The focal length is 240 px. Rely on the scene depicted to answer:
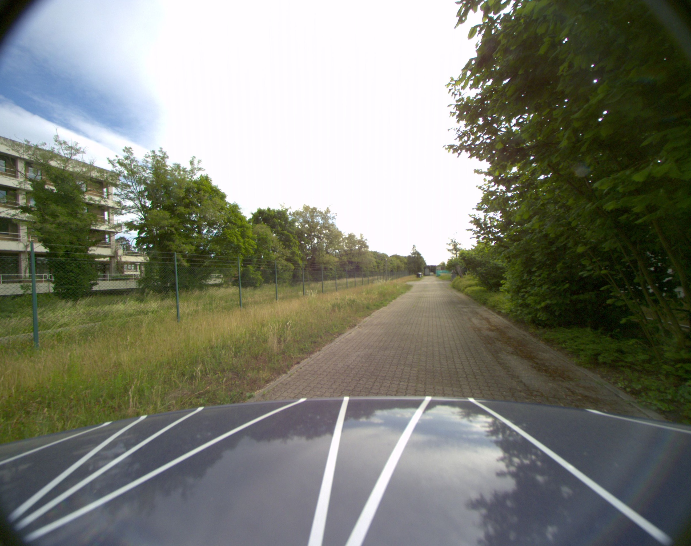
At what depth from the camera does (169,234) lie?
20761 millimetres

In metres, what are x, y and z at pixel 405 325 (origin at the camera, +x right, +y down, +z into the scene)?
(1.88, 1.59, 7.77)

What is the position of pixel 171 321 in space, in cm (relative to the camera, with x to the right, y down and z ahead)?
(-574, 150, 794)

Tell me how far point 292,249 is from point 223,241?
1604 cm

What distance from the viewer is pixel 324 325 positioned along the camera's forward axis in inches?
289

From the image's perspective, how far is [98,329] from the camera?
7475 mm

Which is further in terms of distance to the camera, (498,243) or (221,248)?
(221,248)

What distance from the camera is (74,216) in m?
16.1

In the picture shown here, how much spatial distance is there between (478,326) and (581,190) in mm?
5203

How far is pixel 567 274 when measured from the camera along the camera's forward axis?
4.77m

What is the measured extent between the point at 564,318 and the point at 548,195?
10.1 feet

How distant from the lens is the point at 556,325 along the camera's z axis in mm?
5029

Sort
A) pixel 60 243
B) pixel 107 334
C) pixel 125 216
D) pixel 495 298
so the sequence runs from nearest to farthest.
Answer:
pixel 107 334
pixel 495 298
pixel 60 243
pixel 125 216

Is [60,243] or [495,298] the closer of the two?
[495,298]

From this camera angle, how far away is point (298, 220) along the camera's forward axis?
138 feet

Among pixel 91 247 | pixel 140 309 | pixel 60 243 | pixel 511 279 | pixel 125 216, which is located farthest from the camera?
pixel 125 216

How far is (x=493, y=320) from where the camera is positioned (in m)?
8.10

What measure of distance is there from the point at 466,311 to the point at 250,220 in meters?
29.8

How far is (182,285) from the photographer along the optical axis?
21.0 metres

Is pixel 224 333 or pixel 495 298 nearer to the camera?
pixel 224 333

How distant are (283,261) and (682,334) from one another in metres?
30.7

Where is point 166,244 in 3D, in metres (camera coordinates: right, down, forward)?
(-16.19, -2.83, 21.73)

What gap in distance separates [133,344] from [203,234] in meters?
21.0
